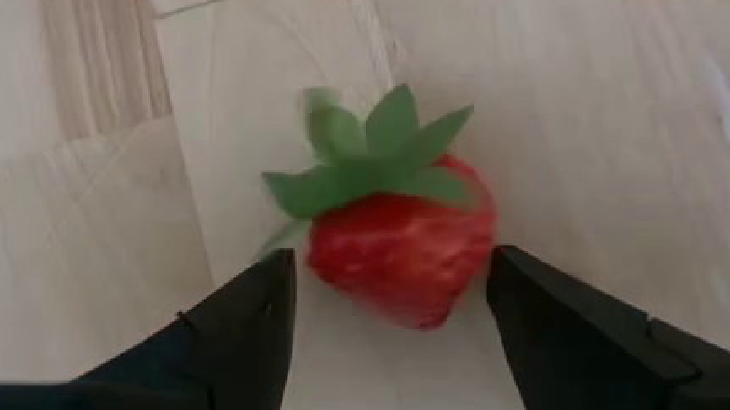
foreground pick, the toy strawberry @ 400,237 vs the surface at 186,395 ... The surface at 186,395
distance from the surface at 80,269 to the toy strawberry @ 400,237 ... 2.8 inches
the surface at 311,154 distance from viewpoint ... 4.3 inches
